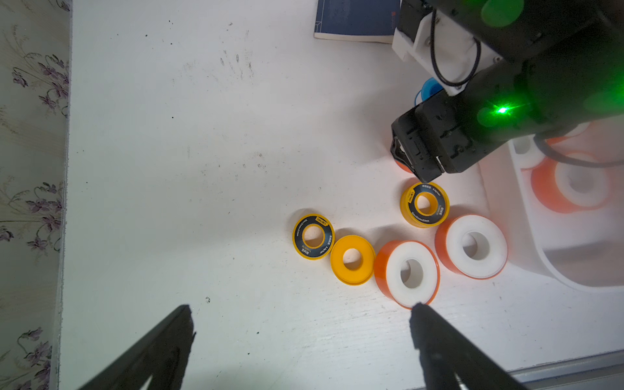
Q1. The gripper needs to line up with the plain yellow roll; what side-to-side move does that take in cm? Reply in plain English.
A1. Roughly 5.3cm to the right for the plain yellow roll.

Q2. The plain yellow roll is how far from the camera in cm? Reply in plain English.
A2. About 26.9cm.

